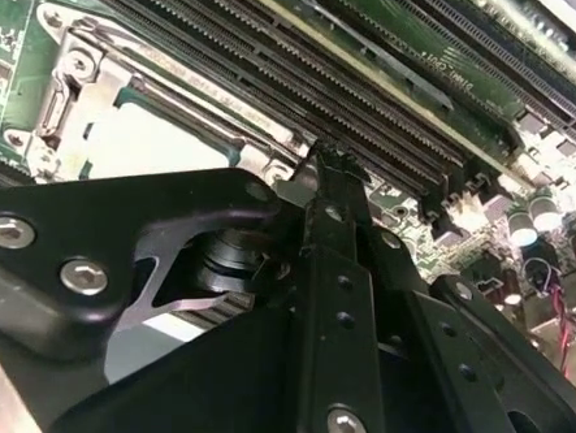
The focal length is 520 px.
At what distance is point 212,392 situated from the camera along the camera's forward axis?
2.67 inches

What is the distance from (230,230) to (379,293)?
3.3 centimetres

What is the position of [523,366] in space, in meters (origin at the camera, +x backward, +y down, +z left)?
(-0.098, 0.029, -0.045)

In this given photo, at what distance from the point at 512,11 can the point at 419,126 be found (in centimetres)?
9.3

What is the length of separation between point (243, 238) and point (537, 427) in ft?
0.211

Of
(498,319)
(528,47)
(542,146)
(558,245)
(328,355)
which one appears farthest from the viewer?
(558,245)

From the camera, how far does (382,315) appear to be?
0.104 m

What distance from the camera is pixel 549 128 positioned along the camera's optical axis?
0.148 meters

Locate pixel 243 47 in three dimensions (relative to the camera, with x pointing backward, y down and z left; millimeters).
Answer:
(-144, -47, 12)

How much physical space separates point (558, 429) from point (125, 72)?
13.9 cm

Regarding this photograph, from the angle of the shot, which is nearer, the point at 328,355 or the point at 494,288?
the point at 328,355

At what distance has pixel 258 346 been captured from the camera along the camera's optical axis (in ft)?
0.255

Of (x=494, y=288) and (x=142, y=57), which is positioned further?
(x=494, y=288)

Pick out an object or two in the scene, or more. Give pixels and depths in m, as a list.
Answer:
- cpu [160,134]: 0.163 m

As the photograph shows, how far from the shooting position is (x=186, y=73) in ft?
0.501

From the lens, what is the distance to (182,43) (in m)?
0.146

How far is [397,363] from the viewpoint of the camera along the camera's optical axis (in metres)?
0.088

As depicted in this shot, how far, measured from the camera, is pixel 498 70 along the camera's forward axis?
0.424 ft
